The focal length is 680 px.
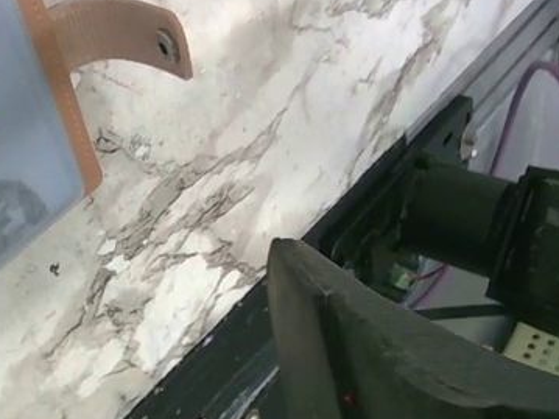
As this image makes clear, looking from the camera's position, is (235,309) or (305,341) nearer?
(305,341)

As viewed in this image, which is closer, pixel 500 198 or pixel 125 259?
pixel 125 259

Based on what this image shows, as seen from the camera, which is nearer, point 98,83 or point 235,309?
point 98,83

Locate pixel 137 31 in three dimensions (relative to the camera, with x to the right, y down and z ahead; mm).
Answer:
(-41, -51, 188)

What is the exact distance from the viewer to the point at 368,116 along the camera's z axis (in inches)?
15.80

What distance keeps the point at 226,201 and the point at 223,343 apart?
0.078 meters

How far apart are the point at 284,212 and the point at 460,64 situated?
0.223 metres

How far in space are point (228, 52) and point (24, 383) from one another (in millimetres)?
150

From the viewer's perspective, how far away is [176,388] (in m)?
0.317

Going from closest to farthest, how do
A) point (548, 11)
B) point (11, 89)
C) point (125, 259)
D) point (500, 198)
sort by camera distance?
point (11, 89), point (125, 259), point (500, 198), point (548, 11)

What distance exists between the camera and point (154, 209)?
264mm

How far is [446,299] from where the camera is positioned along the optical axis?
23.78 inches

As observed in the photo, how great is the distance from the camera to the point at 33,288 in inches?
8.69

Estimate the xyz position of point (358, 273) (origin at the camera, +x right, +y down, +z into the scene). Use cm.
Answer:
(4.6, 3.9, 43.6)

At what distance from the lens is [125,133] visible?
0.236 metres

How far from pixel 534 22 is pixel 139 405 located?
0.488 m

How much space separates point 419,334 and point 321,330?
0.020 m

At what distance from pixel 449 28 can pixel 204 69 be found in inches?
9.98

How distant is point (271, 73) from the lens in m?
0.305

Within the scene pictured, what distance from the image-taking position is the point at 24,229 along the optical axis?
0.197 m

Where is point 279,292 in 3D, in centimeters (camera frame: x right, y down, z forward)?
(-0.1, 1.7, 14.7)

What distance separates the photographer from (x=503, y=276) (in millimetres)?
409

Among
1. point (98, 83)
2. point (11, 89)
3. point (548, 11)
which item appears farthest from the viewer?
point (548, 11)
